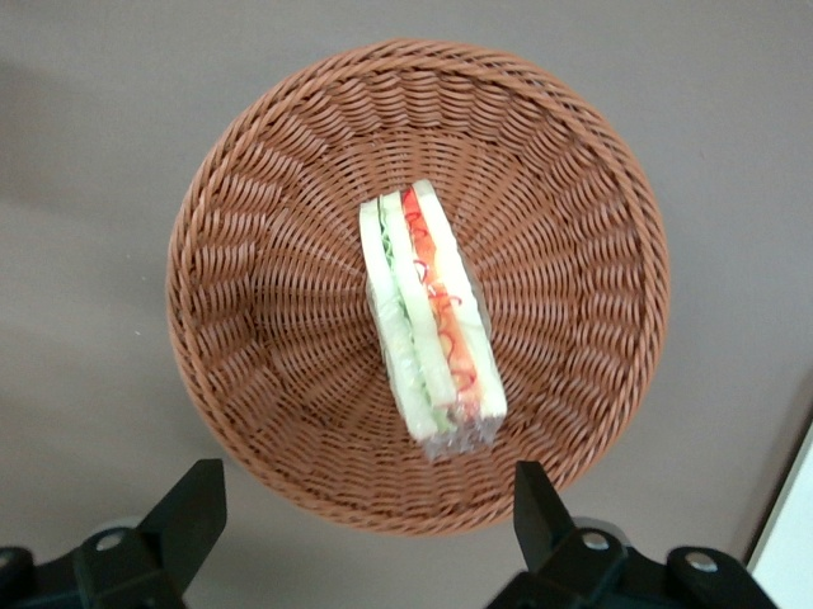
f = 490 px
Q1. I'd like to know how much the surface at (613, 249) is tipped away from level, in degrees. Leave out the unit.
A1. 63

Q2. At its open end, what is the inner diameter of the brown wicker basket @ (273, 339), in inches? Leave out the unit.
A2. 10.7

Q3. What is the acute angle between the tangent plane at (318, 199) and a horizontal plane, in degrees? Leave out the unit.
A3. 5

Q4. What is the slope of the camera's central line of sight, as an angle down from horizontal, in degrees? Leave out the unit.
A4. 80

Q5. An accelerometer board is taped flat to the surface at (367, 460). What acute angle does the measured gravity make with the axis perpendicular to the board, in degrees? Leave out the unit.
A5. 58

